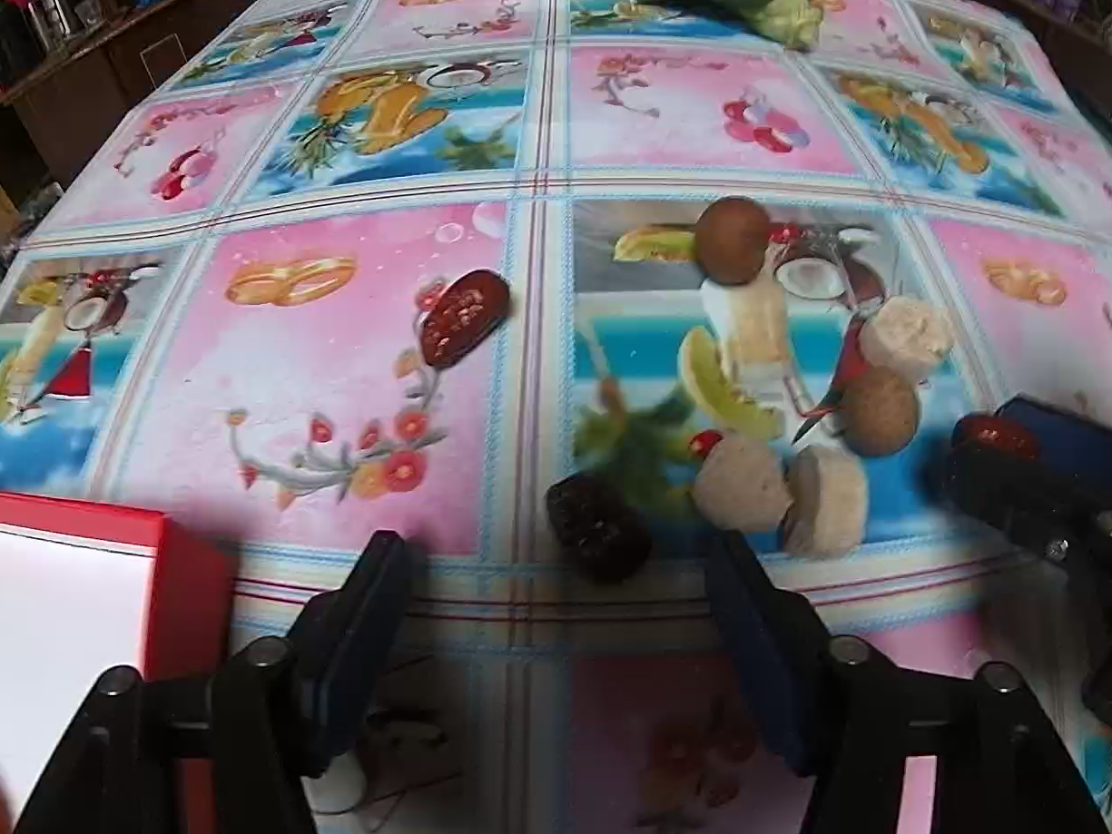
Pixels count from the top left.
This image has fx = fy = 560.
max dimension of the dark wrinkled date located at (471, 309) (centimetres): 3
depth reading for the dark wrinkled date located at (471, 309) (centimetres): 15
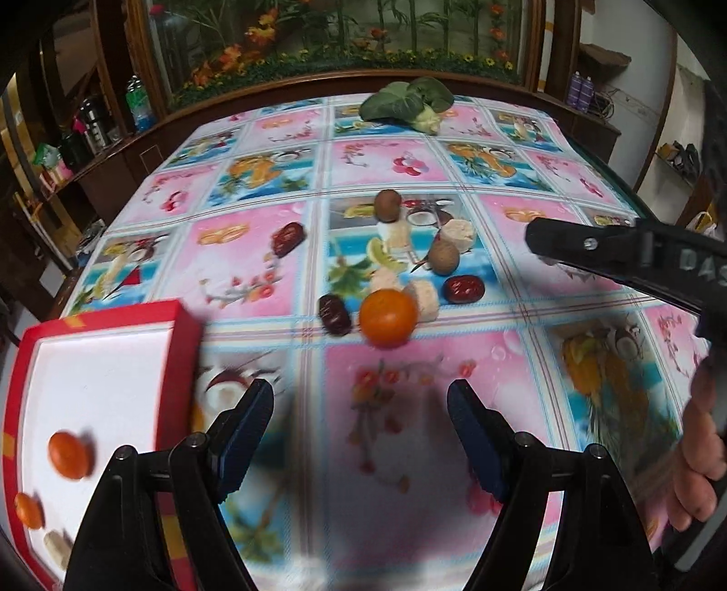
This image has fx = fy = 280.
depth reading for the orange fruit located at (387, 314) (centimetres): 14
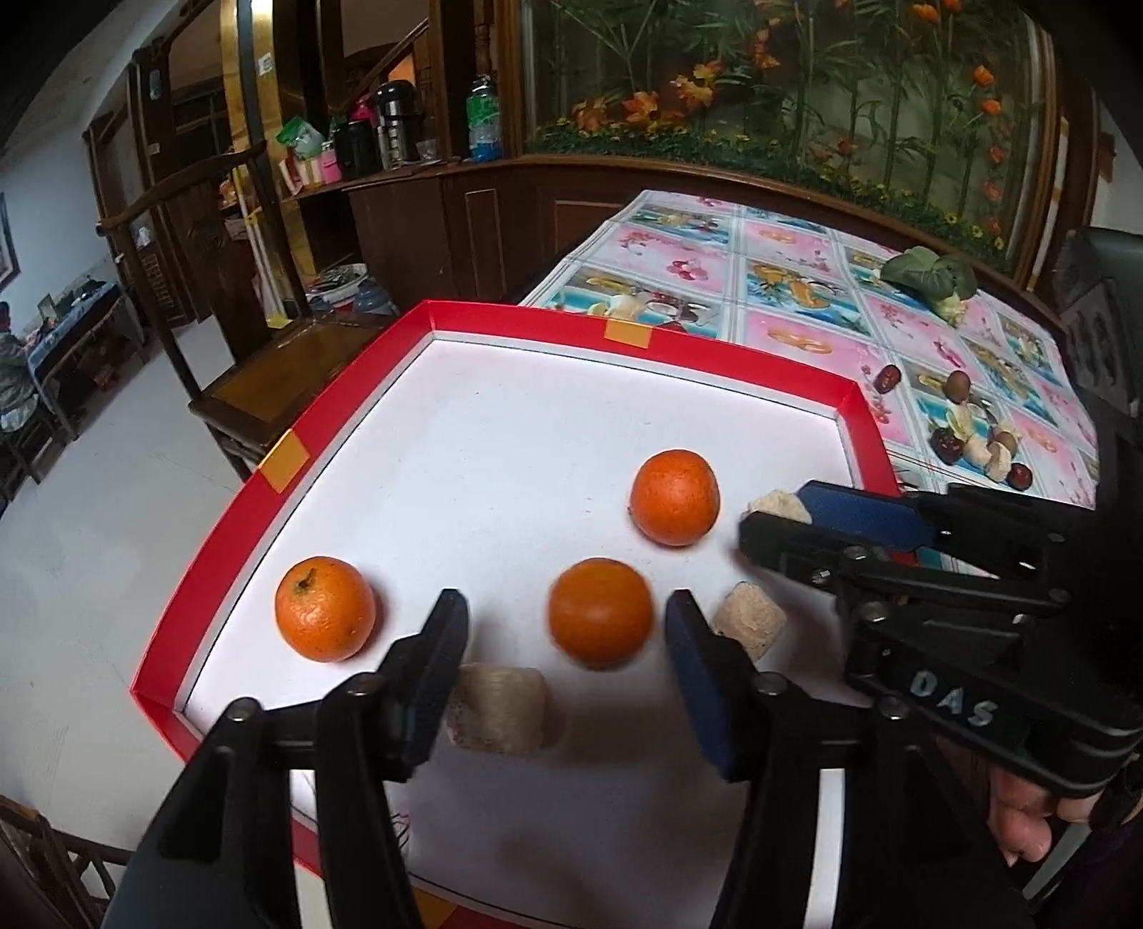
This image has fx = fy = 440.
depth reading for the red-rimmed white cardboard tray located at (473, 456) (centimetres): 19
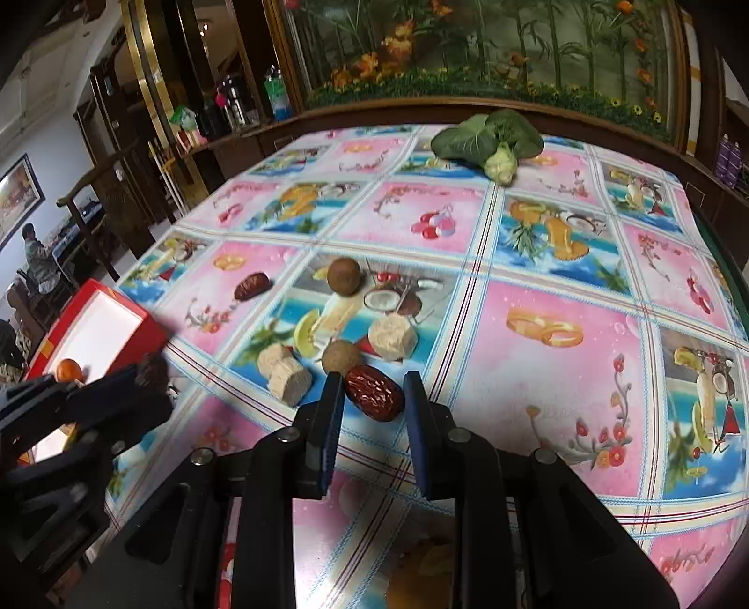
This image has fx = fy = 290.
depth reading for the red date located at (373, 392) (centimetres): 12
